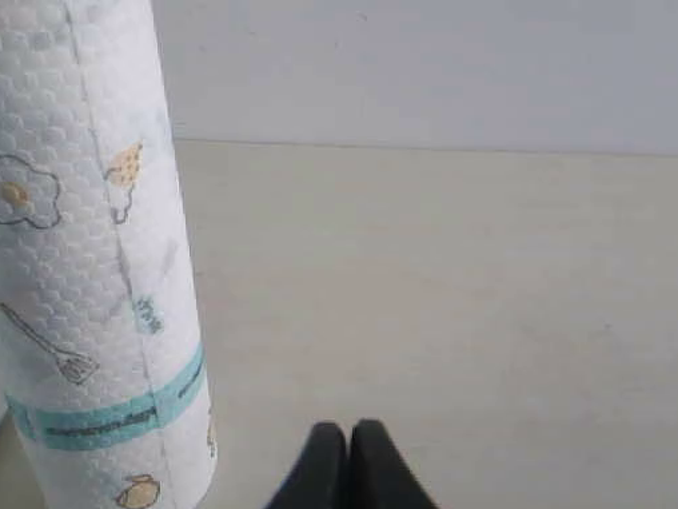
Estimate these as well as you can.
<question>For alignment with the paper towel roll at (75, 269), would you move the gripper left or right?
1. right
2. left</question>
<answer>2.</answer>
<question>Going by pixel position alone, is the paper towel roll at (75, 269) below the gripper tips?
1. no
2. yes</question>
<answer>1.</answer>
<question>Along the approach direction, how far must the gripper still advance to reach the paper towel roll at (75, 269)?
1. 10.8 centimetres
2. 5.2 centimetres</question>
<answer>1.</answer>
